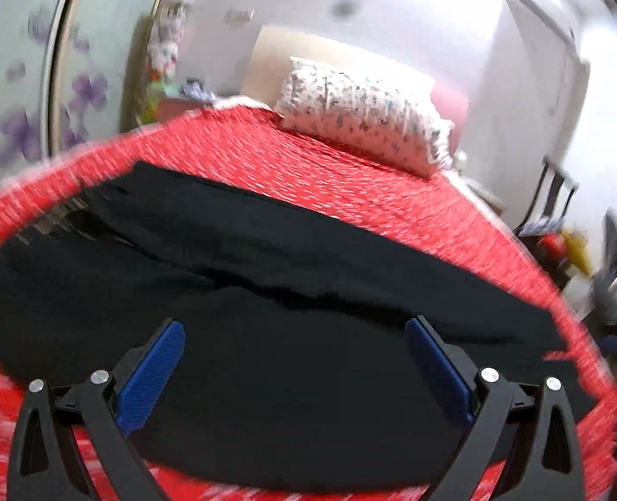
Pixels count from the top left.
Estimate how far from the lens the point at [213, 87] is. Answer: 60.5 inches.
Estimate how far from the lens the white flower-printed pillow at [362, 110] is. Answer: 36.8 inches.
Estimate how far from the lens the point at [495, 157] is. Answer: 63.6 inches.
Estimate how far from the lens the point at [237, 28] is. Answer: 51.7 inches.
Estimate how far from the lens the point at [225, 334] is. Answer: 7.6 inches.
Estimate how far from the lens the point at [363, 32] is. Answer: 51.1 inches.
